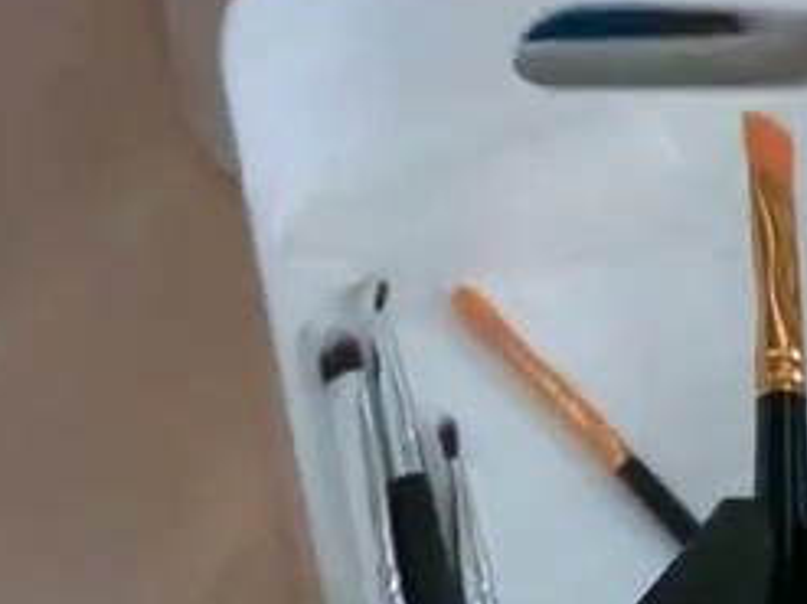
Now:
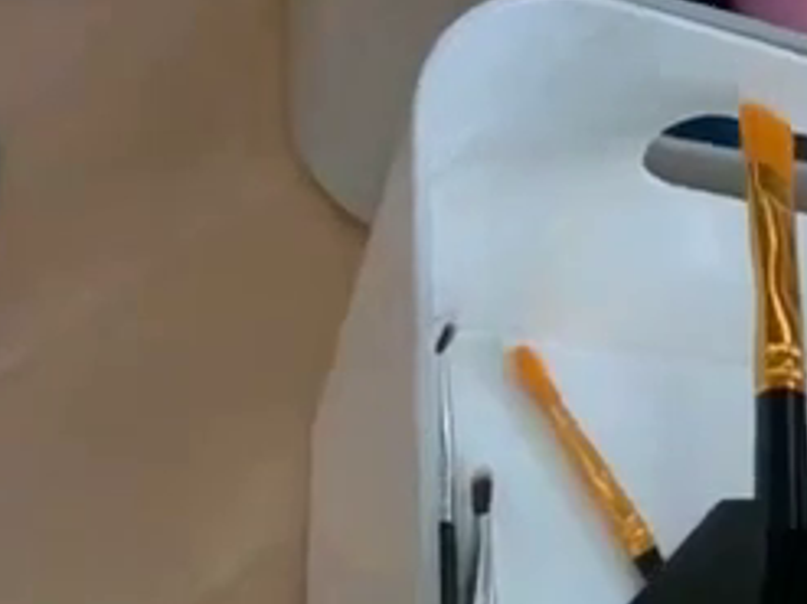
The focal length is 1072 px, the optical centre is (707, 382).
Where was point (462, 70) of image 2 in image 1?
[272, 13]
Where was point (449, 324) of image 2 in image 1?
[381, 281]
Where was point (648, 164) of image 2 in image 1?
[523, 73]
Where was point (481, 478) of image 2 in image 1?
[446, 423]
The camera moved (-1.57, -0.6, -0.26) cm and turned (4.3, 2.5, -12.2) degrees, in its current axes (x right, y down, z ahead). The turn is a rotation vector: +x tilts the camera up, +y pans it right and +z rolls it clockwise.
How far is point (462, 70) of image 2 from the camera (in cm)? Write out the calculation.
Same point in image 1: (272, 13)
Lens distortion: small
Corrected for the turn = (272, 13) rotated by (-4.3, -2.5, 12.2) degrees = (308, 8)
Parallax in x = 308 - 462 = -154 px
Pixels from centre = 308 - 707 = -399 px
Depth = (focal length * move right - pixels from centre * move ahead) / parallax = (1072 * (-1.57) - (-399) * (-0.26)) / (-154) = (-1683.04 - 103.74) / (-154) = -1786.78 / (-154) = 11.6 cm
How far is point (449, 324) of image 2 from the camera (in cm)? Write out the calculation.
Same point in image 1: (381, 281)
Lens distortion: small
Corrected for the turn = (381, 281) rotated by (-4.3, -2.5, 12.2) degrees = (352, 288)
Parallax in x = 352 - 449 = -97 px
Pixels from centre = 352 - 707 = -355 px
Depth = (focal length * move right - pixels from centre * move ahead) / parallax = (1072 * (-1.57) - (-355) * (-0.26)) / (-97) = (-1683.04 - 92.3) / (-97) = -1775.34 / (-97) = 18.3 cm
